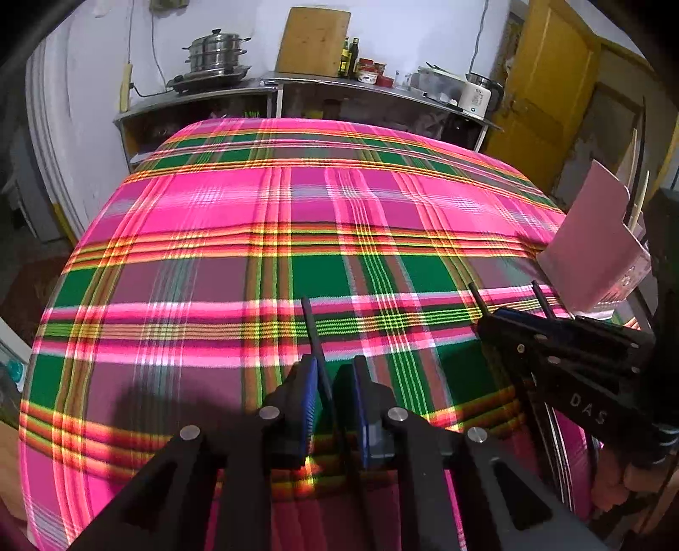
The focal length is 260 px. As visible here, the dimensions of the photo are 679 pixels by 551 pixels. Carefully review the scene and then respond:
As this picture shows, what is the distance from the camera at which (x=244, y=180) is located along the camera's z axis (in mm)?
223

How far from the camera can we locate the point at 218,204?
0.194m

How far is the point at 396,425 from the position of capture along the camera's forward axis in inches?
2.86

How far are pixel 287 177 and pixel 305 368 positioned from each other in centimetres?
19.8

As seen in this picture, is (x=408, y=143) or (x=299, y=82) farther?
(x=299, y=82)

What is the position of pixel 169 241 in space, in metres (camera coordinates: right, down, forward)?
(-0.124, -0.041, 0.162)

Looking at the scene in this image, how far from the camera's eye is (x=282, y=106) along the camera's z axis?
1039 mm

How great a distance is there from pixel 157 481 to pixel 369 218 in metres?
0.215

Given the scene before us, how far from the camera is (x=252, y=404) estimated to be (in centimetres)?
11.1

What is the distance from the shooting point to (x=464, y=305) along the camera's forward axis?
6.58 inches

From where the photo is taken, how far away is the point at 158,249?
0.156 metres

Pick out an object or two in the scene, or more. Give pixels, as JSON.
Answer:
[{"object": "metal counter", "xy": [374, 86]}]

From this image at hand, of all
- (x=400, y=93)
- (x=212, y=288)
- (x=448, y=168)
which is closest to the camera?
(x=212, y=288)

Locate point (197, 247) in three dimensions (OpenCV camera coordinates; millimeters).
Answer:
(-97, -34, 162)

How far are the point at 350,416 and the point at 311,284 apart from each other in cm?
8.1

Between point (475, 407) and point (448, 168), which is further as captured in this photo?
point (448, 168)

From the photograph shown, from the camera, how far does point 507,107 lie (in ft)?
2.962

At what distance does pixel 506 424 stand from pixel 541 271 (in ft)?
0.604
